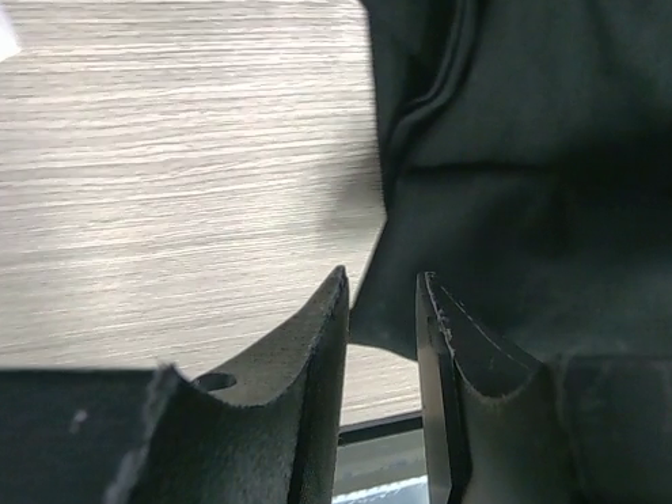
Prompt: Is the black cloth at 603,50 found on the right side of the jaws from the camera's view?
Options: No | Yes
Response: Yes

Prompt: How much does the wrist need to advance for the fingertips to be even with the black cloth at 603,50?
Options: 21 centimeters | 12 centimeters
Response: 12 centimeters

